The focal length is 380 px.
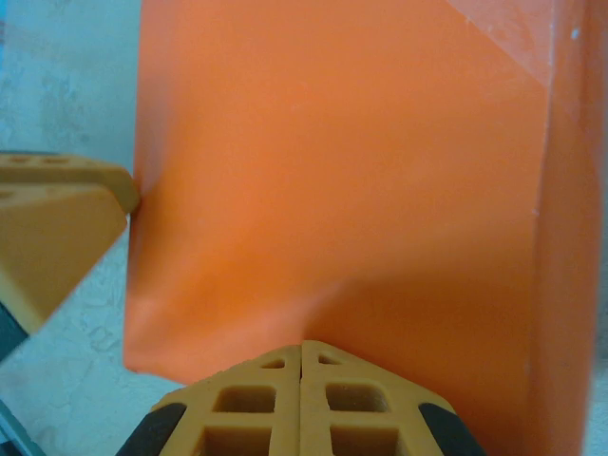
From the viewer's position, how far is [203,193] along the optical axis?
12.3 cm

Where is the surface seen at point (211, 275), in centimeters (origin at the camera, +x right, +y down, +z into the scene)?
(-2.9, 1.6, 11.9)

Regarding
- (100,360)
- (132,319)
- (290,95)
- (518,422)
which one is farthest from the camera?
(100,360)

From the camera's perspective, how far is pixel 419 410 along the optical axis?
0.062m

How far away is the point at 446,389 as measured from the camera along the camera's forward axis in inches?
3.11

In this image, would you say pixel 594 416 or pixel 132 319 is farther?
pixel 132 319

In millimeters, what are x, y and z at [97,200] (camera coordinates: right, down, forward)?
(-61, -7, 110)

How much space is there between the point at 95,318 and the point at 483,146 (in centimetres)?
32.5

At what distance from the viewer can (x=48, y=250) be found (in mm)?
97

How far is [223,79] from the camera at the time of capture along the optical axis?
120 mm

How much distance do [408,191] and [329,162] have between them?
2.2 cm

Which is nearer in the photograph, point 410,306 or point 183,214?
point 410,306

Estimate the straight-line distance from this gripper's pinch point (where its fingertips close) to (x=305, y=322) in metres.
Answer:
0.010

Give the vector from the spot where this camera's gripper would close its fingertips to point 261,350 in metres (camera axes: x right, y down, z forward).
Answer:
(-0.012, 0.002, 0.013)

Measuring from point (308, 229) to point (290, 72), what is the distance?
44mm

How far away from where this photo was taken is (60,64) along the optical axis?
1.240 ft

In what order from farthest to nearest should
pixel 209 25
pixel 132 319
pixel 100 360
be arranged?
pixel 100 360 > pixel 132 319 > pixel 209 25

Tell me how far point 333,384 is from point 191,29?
0.123 metres

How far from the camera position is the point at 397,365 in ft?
0.278

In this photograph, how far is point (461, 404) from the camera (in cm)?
7.8

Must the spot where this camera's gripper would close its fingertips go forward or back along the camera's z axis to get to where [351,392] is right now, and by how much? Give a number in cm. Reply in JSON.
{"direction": "back", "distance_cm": 2.1}

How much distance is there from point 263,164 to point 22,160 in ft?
0.323

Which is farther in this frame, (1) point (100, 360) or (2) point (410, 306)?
(1) point (100, 360)

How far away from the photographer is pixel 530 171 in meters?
0.072

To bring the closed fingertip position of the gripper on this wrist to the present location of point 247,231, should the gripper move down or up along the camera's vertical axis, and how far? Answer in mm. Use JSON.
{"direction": "up", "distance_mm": 32}

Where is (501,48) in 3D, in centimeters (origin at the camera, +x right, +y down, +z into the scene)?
(4.0, -3.5, 7.4)

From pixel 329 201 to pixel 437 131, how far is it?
0.031 metres
